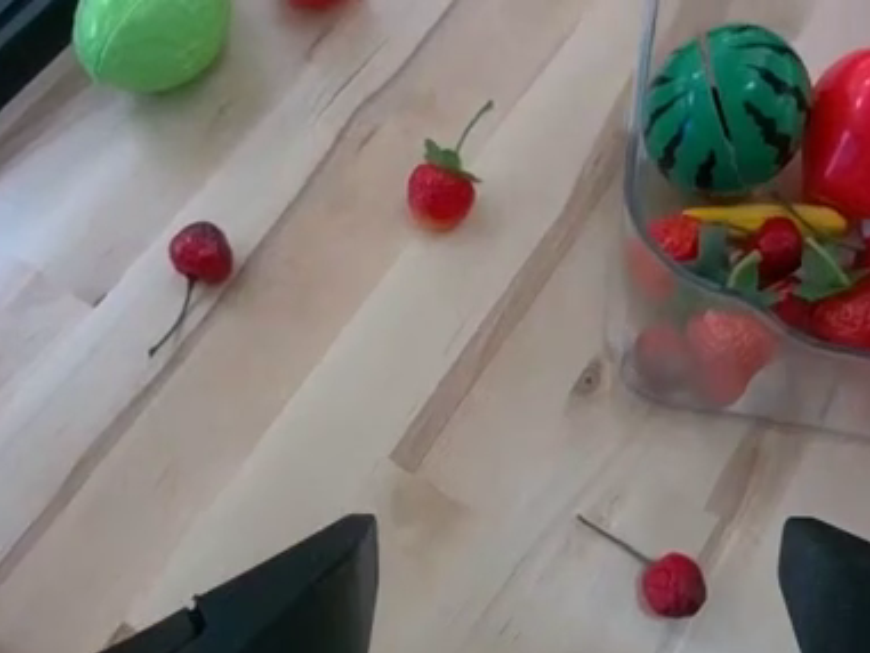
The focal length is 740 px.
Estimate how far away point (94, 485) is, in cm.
26.7
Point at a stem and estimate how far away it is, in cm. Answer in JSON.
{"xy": [192, 281], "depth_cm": 29.2}
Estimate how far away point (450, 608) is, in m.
0.258
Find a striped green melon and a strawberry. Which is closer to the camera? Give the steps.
Striped green melon: at (725, 106), depth ≈ 26.0 cm
Strawberry: at (441, 183), depth ≈ 29.0 cm
Depths: 26.0 < 29.0
Closer: striped green melon
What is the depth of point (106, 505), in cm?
26.5
